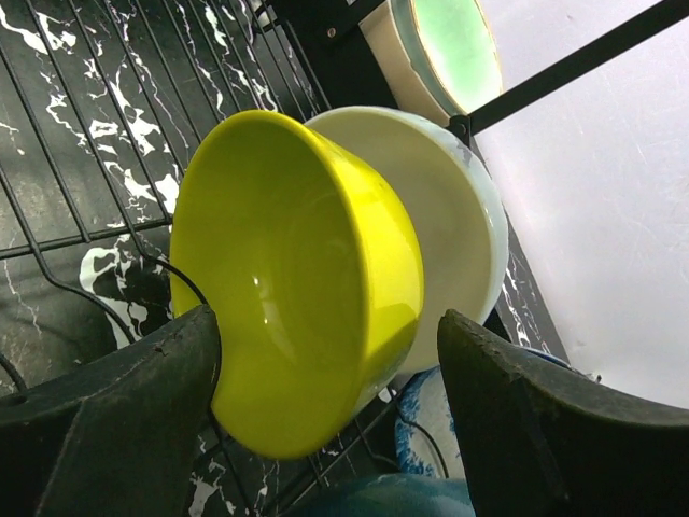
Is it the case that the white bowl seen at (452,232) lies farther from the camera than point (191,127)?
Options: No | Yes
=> No
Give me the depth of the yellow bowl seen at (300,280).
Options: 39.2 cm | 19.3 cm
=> 19.3 cm
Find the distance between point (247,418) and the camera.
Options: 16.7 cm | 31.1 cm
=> 16.7 cm
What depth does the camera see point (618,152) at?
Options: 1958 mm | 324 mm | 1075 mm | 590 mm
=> 590 mm
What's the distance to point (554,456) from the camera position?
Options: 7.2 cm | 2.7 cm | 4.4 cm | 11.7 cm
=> 7.2 cm
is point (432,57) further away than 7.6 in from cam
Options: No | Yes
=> Yes
